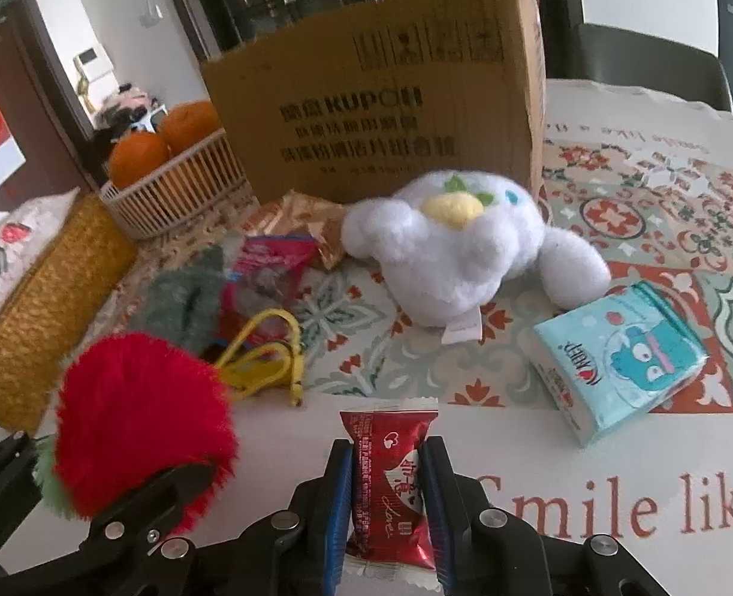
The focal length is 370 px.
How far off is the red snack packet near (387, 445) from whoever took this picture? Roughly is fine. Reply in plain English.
The distance between the lens and the red snack packet near (387, 445) is 11 cm.

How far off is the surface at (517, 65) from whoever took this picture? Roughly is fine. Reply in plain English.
The distance between the lens and the surface at (517, 65) is 15 cm.

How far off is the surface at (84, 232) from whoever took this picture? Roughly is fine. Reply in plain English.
The distance between the lens and the surface at (84, 232) is 30 cm.

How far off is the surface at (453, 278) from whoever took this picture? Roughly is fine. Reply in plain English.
The distance between the lens and the surface at (453, 278) is 14 cm.

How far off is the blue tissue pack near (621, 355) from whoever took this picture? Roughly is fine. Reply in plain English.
The distance between the lens and the blue tissue pack near (621, 355) is 12 cm.

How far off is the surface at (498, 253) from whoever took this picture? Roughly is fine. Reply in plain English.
The distance between the lens and the surface at (498, 253) is 13 cm.

